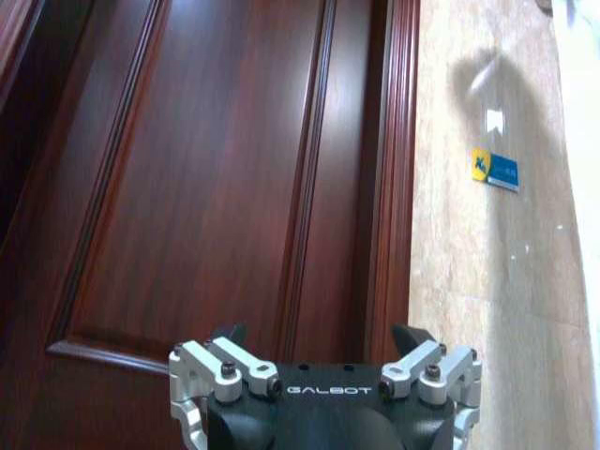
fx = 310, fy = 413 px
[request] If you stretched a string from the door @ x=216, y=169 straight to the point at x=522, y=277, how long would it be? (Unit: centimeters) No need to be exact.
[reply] 69 cm.
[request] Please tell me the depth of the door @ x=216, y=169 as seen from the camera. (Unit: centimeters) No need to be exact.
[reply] 68 cm.
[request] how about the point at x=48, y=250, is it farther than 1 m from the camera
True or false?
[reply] False.
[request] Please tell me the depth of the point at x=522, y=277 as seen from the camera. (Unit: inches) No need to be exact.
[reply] 26 in.
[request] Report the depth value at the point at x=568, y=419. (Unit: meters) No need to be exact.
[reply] 0.61 m.
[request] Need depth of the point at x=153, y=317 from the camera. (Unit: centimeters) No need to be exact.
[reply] 59 cm.
